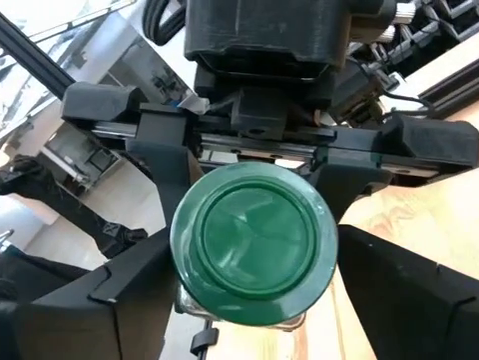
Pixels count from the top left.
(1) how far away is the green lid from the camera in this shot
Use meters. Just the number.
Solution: 0.080
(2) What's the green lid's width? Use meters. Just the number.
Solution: 0.042
